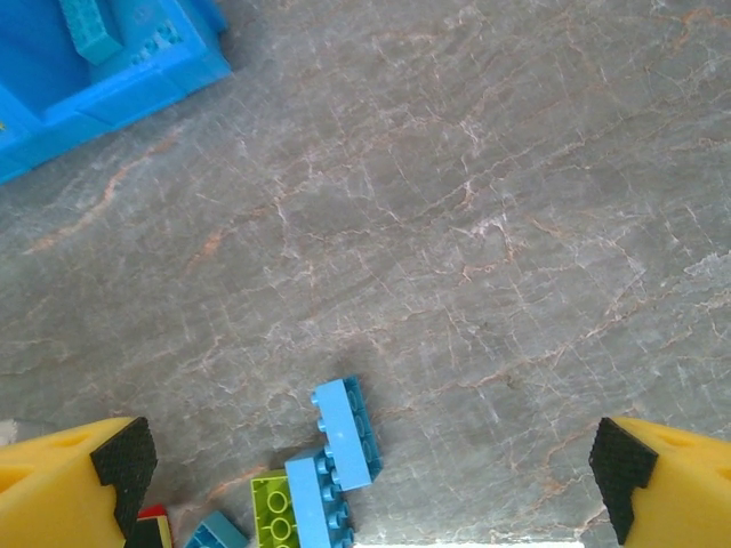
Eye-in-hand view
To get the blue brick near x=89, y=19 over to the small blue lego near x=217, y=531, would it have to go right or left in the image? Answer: right
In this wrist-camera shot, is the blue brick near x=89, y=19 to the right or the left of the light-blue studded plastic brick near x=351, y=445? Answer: left
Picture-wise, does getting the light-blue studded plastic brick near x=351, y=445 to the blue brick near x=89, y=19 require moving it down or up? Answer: up
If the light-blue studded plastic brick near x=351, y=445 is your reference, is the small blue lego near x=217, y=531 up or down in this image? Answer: down
